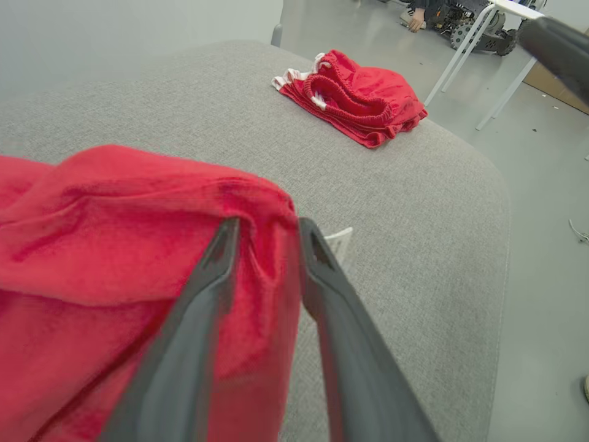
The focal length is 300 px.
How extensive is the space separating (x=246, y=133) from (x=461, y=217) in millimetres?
231

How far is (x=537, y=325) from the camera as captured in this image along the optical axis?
107.9 cm

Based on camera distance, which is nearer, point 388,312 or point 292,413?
point 292,413

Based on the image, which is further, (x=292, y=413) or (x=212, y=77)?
(x=212, y=77)

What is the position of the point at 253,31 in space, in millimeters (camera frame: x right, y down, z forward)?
(-127, -591, 890)

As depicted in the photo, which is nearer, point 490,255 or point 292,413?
point 292,413

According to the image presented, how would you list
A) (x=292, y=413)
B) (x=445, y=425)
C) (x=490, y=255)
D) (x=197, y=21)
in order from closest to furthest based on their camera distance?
(x=292, y=413) < (x=445, y=425) < (x=490, y=255) < (x=197, y=21)

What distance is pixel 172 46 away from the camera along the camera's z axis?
67.6cm

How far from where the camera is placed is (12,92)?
445 mm

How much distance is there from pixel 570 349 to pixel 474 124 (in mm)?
1476

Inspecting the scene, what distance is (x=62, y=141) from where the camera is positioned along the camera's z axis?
216 mm

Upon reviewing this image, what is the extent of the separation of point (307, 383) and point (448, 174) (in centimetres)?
30.0

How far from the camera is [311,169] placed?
28.5cm

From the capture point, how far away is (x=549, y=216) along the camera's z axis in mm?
1601

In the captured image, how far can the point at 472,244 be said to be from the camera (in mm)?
299

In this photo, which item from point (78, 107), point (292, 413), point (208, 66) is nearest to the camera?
point (292, 413)

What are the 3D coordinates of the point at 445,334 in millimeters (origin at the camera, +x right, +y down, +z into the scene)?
(107, 81, 228)

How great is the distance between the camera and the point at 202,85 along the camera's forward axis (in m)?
0.337

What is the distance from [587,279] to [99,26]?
1.972 meters

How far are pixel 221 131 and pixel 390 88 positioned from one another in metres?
0.218

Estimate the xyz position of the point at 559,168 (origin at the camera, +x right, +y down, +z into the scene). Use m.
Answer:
(1.643, -0.328, 1.988)

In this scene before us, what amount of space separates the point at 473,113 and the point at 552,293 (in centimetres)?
143.0

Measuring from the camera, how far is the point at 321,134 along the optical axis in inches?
13.03
